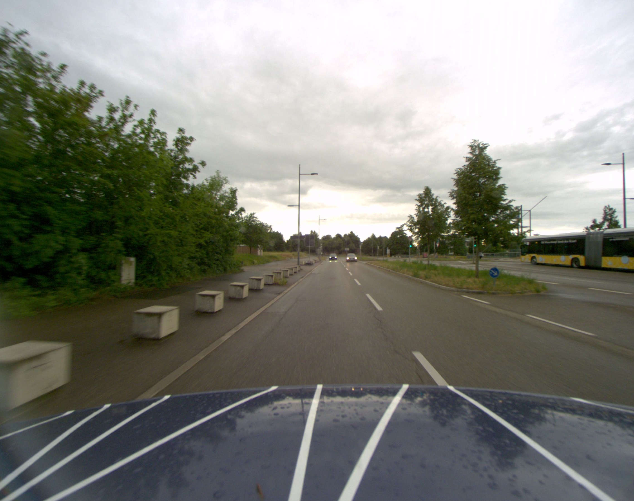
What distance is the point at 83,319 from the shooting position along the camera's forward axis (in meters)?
6.08

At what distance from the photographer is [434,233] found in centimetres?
1896

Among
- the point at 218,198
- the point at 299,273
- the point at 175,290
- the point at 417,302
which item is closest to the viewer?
the point at 417,302

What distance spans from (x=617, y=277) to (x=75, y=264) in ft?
92.7

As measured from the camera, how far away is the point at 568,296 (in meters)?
9.66

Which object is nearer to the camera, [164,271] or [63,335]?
[63,335]

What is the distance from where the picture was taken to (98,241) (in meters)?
8.47

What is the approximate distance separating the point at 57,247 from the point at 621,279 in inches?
1074

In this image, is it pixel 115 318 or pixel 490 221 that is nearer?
pixel 115 318

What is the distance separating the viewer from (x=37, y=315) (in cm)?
588

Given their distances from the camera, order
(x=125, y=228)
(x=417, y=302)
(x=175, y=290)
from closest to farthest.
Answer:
(x=417, y=302), (x=125, y=228), (x=175, y=290)

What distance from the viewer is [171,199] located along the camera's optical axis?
37.7ft

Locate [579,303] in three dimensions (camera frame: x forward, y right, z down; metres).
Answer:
(8.10, 8.56, 1.73)

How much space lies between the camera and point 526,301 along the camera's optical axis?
848 cm

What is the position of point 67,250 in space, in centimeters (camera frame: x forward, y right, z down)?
(668, -645, 2)

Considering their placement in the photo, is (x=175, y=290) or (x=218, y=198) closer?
(x=175, y=290)

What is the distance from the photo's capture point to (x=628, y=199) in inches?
902

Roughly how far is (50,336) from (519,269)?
30.9m

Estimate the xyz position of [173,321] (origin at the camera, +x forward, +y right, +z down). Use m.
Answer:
(4.74, -2.68, 1.32)

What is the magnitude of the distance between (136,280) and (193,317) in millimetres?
5580

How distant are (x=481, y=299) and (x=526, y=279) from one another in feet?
16.9

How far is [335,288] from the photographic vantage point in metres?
12.7

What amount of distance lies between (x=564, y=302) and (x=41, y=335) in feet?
45.8
